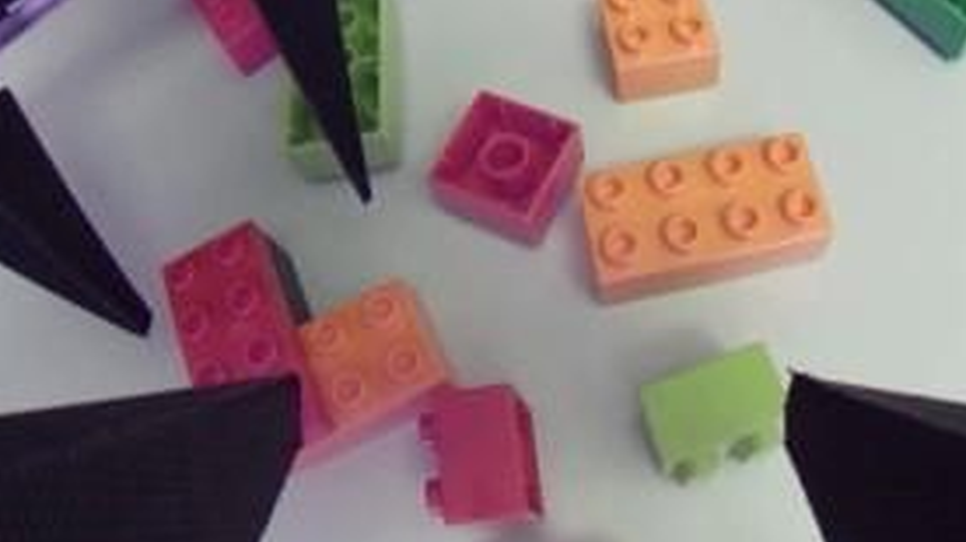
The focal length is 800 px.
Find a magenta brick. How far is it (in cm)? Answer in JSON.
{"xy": [502, 176], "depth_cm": 21.3}
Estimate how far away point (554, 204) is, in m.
0.219
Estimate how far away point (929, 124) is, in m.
0.228
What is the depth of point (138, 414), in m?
0.072
